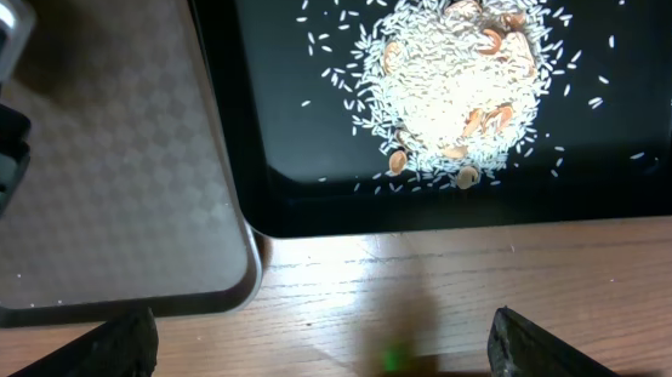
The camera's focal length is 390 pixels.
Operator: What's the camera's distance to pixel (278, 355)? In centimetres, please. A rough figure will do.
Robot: 34
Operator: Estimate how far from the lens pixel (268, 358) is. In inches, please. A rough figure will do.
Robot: 13
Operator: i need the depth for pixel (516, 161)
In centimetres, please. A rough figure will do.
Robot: 25
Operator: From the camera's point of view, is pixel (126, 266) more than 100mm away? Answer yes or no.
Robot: yes
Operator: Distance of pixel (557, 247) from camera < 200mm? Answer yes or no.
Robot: no
